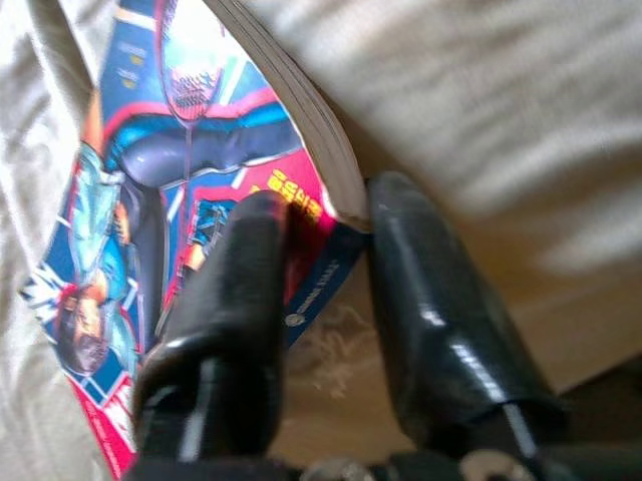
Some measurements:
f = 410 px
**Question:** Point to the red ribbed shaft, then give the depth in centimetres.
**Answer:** no red ribbed shaft in view

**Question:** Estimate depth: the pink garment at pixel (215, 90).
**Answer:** not in view

